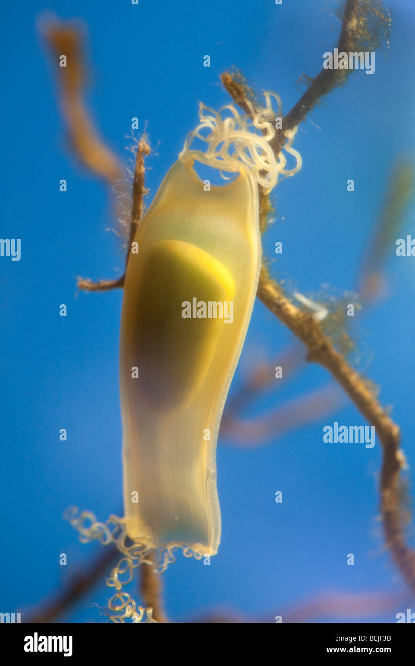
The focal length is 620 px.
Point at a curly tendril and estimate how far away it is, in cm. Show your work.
Pixel: (126, 562)
Edges: (73, 506), (155, 621)
Size in pixels = sqrt((155 - 73)**2 + (621 - 506)**2) = 141 px
Actual size ~ 2.1 cm
Distance = focal length * actual size / size in pixels = 620 * 2.1 / 141 = 9.2 cm
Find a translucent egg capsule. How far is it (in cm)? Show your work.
Pixel: (184, 351)
Edges: (162, 545), (189, 165)
Size in pixels = sqrt((189 - 162)**2 + (545 - 165)**2) = 381 px
Actual size ~ 5.2 cm
Distance = focal length * actual size / size in pixels = 620 * 5.2 / 381 = 8.5 cm
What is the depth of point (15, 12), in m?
0.10
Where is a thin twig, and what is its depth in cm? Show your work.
Pixel: (152, 589)
Edges: (146, 555), (159, 621)
Size in pixels = sqrt((159 - 146)**2 + (621 - 555)**2) = 67 px
Actual size ~ 1.1 cm
Distance = focal length * actual size / size in pixels = 620 * 1.1 / 67 = 10.2 cm
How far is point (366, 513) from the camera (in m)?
0.10
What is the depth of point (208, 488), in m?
0.09
